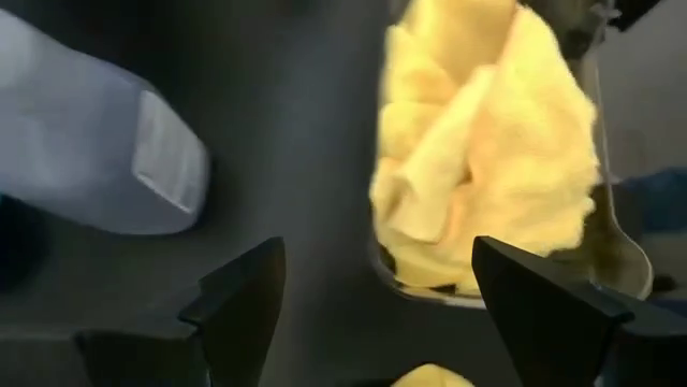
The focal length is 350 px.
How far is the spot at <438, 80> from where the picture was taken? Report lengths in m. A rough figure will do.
0.24 m.
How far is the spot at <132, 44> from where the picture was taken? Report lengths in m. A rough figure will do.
0.35 m.
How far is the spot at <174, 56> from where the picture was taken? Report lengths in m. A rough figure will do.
0.35 m.
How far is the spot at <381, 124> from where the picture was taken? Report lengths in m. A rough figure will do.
0.25 m.
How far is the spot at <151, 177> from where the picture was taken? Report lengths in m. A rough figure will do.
0.23 m.
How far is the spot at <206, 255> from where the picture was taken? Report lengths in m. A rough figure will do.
0.31 m.
